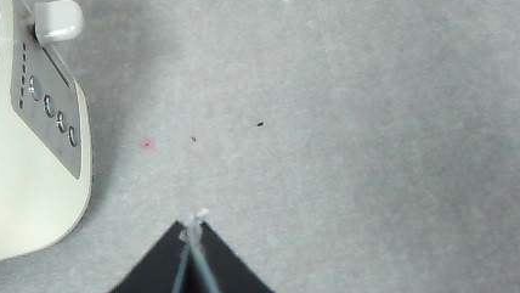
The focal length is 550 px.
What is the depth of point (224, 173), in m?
0.41
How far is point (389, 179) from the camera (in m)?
0.39
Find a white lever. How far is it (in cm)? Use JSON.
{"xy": [58, 18], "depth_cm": 32.1}
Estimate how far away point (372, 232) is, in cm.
37.3
